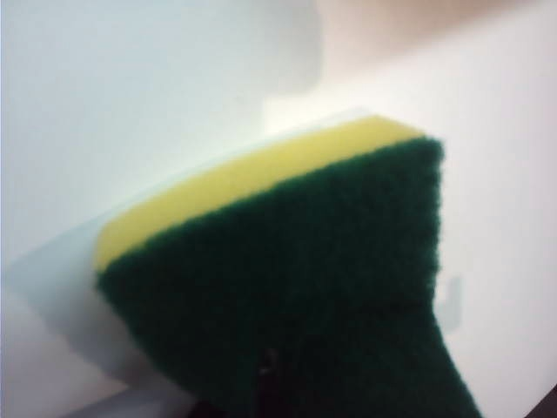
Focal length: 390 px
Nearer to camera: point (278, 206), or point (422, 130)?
point (278, 206)
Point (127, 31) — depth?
0.08 metres
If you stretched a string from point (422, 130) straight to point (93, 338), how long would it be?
0.10 metres
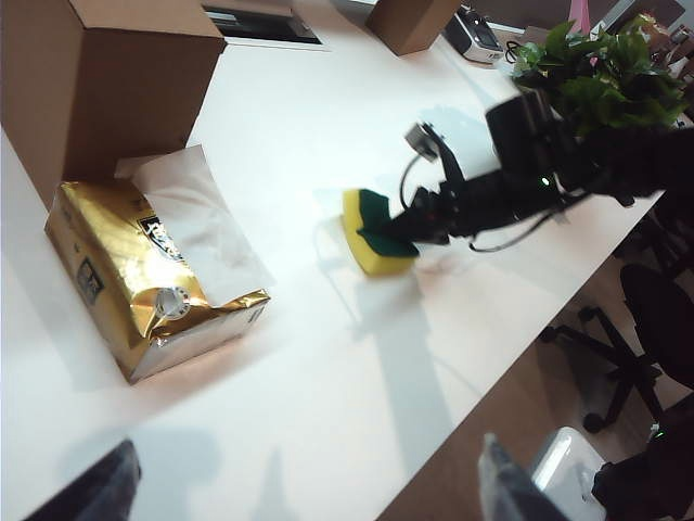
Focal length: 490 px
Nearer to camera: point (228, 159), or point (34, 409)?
point (34, 409)
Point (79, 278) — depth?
0.34 metres
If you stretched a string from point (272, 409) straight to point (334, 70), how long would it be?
0.58 metres
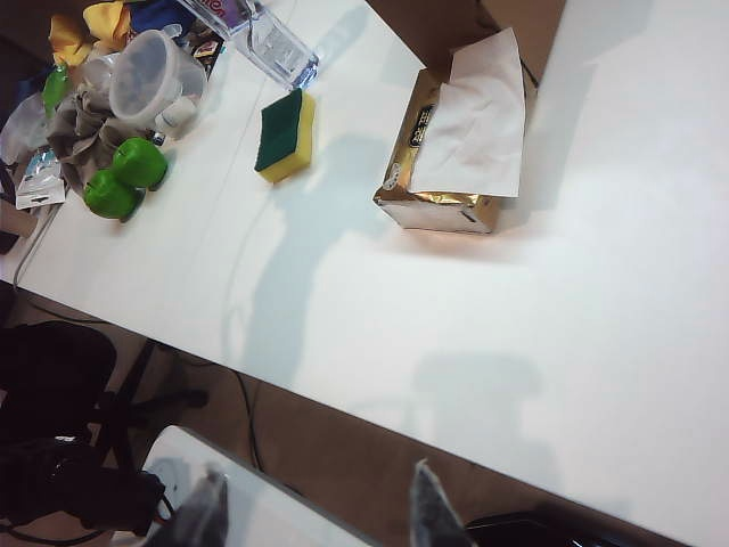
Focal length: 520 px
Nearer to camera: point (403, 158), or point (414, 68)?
point (403, 158)
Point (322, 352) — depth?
0.51 metres
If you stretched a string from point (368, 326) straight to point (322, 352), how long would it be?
0.06 metres
